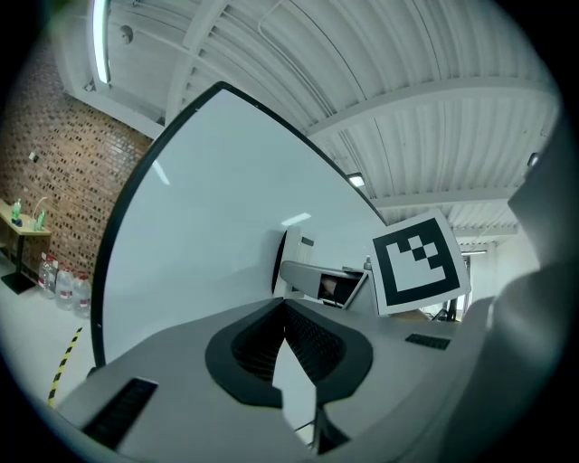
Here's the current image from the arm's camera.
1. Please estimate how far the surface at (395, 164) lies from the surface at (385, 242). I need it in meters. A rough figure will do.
2.15 m
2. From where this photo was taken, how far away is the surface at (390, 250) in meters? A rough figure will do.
0.09 m
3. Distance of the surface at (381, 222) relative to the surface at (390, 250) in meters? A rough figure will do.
0.70 m
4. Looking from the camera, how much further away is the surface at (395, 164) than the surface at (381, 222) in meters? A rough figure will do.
0.83 m
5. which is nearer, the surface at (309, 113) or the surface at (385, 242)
The surface at (385, 242)
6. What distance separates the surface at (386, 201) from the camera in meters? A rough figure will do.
2.17 m
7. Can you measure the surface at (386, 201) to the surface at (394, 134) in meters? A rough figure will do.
1.35 m
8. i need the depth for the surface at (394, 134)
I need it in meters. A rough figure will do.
1.11 m
